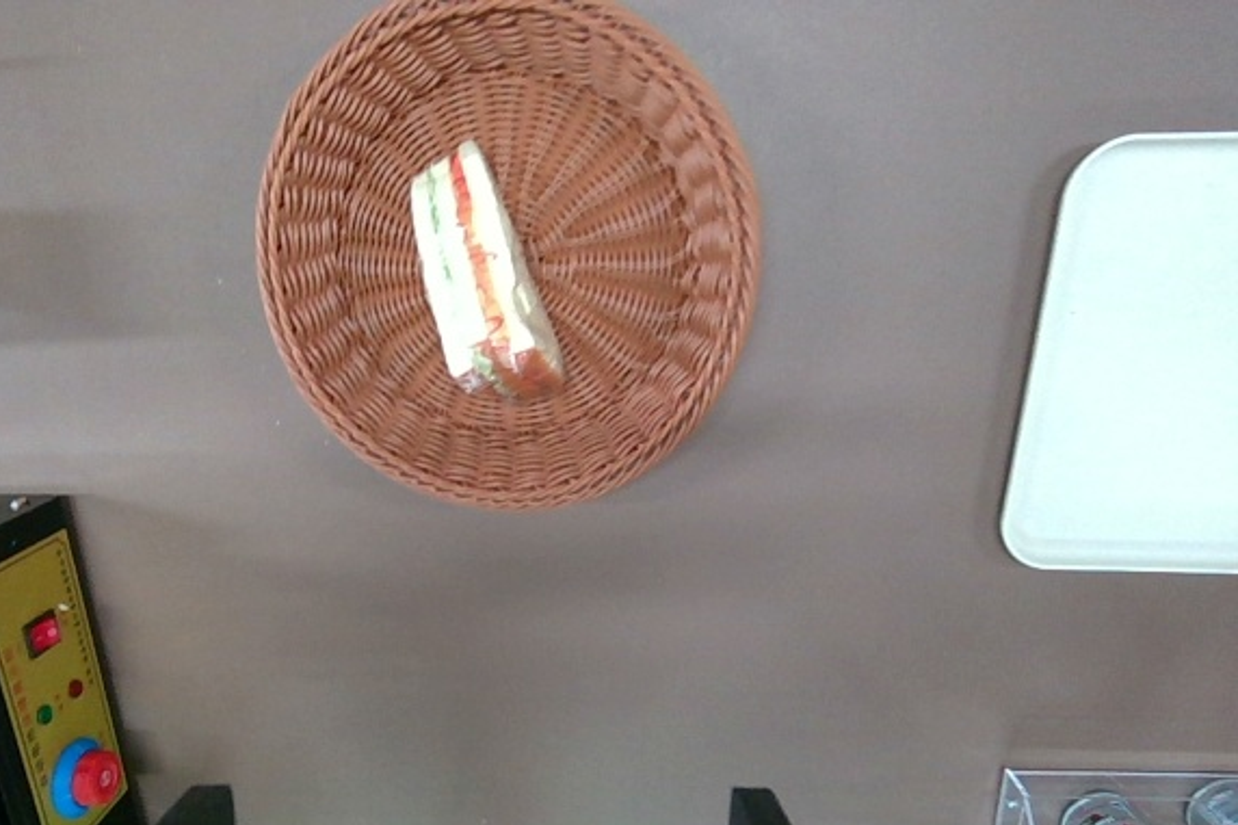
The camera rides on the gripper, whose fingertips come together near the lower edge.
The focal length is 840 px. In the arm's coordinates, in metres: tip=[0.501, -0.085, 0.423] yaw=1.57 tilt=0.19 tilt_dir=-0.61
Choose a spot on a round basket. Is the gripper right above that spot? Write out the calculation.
Round basket: at (654, 260)
Going straight down, the gripper lands at: (595, 416)
Offset right in the picture ≈ 0.036 m
Offset up in the picture ≈ 0.097 m
Picture right, in the arm's axes = (cos(yaw), sin(yaw)) = (cos(1.57), sin(1.57)) = (0.001, 1.000)
Picture up, in the arm's axes = (-sin(yaw), cos(yaw)) = (-1.000, 0.001)
Move = offset right × picture right + offset up × picture up = 0.036 × (0.001, 1.000) + 0.097 × (-1.000, 0.001) = (-0.097, 0.036) m
Goal = tip + move = (0.501, -0.085) + (-0.097, 0.036) = (0.404, -0.049) m
Distance to move = √((-0.097)² + 0.036²) = 0.103 m
Lined up (within 0.02 m)? 0.103 ≥ 0.02, so no
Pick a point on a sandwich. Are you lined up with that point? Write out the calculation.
Sandwich: at (483, 269)
Going straight down, the gripper lands at: (595, 416)
Offset right in the picture ≈ -0.055 m
Offset up in the picture ≈ 0.094 m
Picture right, in the arm's axes = (cos(yaw), sin(yaw)) = (cos(1.57), sin(1.57)) = (0.001, 1.000)
Picture up, in the arm's axes = (-sin(yaw), cos(yaw)) = (-1.000, 0.001)
Move = offset right × picture right + offset up × picture up = -0.055 × (0.001, 1.000) + 0.094 × (-1.000, 0.001) = (-0.094, -0.055) m
Goal = tip + move = (0.501, -0.085) + (-0.094, -0.055) = (0.407, -0.140) m
Distance to move = √((-0.094)² + (-0.055)²) = 0.109 m
Lined up (within 0.02 m)? 0.109 ≥ 0.02, so no
